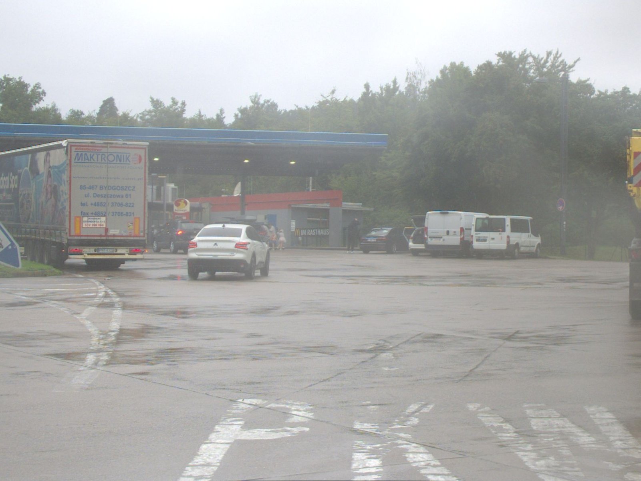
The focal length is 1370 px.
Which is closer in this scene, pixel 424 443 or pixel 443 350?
pixel 424 443

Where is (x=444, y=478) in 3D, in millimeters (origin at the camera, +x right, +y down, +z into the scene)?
(730, 1396, 8111)

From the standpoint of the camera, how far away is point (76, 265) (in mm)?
42048

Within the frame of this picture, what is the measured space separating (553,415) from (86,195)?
1279 inches

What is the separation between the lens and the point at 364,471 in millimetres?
8251

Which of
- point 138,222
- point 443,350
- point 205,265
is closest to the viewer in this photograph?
point 443,350

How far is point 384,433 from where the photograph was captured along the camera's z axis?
976 cm

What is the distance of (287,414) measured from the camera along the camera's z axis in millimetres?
10569

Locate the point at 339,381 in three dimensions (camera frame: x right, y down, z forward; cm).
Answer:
(17, 131, 1283)

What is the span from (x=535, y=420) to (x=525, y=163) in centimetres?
6004

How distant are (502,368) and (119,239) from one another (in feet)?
95.5

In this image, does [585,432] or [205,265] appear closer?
[585,432]

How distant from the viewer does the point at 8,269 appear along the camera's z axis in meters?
38.0

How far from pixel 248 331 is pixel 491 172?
127 ft

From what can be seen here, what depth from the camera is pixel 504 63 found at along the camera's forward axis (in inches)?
2965

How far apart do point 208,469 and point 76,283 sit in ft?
113

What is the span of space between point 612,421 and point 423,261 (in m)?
57.1

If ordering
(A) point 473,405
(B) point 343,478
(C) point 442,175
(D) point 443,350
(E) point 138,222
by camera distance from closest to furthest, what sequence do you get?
(B) point 343,478 → (A) point 473,405 → (D) point 443,350 → (E) point 138,222 → (C) point 442,175

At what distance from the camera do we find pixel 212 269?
119 feet

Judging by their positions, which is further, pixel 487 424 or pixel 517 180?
pixel 517 180

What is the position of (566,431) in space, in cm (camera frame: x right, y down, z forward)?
(181, 140, 1009)

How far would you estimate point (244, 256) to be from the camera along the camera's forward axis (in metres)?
36.0

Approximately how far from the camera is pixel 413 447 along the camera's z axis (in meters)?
9.12
